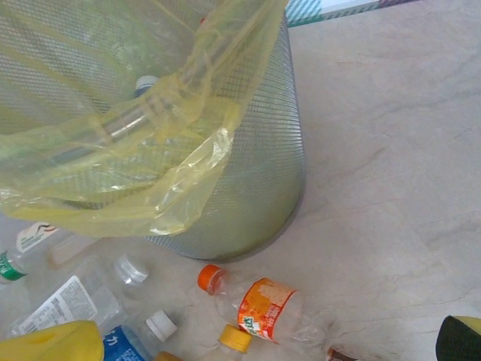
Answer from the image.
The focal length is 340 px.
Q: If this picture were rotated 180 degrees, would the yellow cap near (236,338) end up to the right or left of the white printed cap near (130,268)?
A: left
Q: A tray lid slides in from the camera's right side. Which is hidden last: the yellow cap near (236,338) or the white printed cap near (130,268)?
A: the white printed cap
